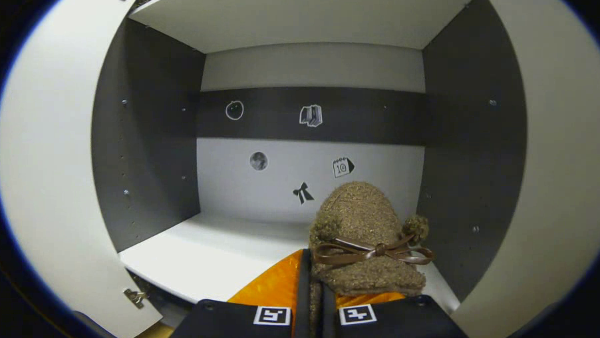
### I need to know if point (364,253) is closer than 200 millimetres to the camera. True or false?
True.

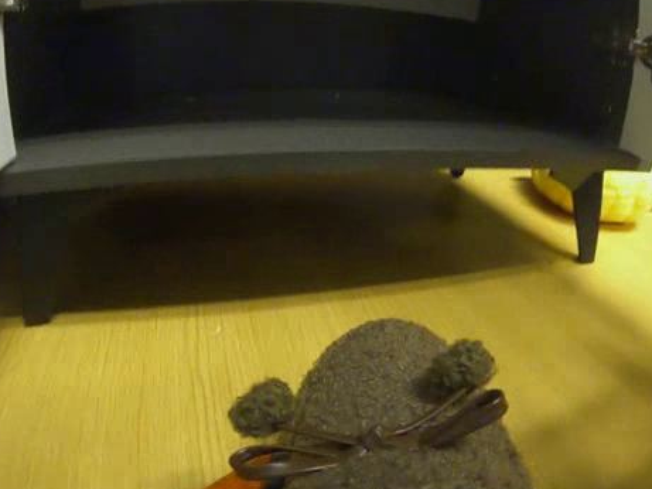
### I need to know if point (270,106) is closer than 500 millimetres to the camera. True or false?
True.

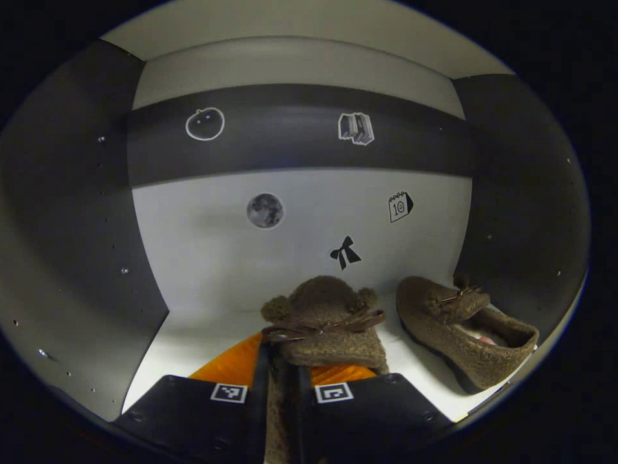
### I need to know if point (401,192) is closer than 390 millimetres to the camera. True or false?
True.

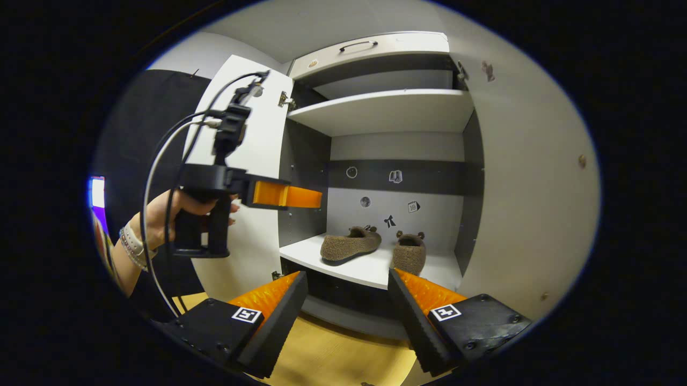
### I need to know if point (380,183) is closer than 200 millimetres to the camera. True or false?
False.

